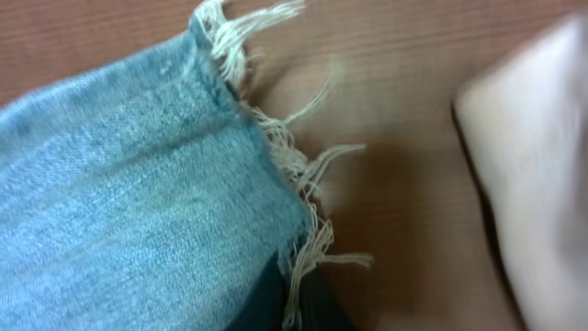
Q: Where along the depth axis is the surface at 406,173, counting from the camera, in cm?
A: 9.4 centimetres
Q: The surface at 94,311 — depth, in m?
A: 0.101 metres
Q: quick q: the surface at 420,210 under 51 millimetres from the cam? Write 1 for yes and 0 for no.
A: 0
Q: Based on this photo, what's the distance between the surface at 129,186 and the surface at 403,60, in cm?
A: 10.0 centimetres
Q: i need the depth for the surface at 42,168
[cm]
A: 10.4 centimetres
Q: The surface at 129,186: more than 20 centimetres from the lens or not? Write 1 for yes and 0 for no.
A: 0
